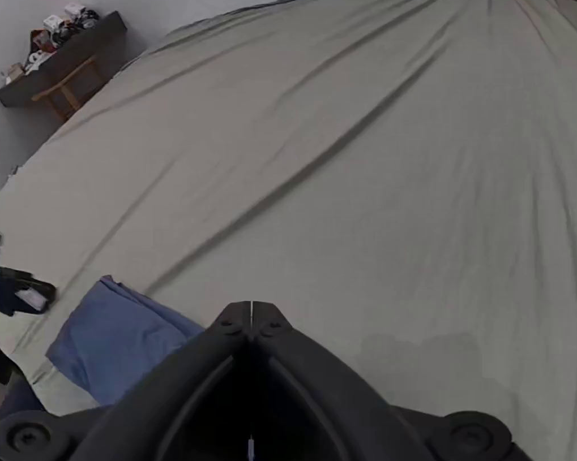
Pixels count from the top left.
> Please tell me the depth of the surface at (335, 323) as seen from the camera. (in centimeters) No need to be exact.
33 centimeters
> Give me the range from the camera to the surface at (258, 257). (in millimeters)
408 millimeters
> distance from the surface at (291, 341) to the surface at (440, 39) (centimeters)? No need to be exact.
77 centimeters
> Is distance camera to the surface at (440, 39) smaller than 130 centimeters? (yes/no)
Yes
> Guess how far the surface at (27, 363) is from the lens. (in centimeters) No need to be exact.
38 centimeters
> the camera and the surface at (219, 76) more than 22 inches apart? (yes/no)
Yes
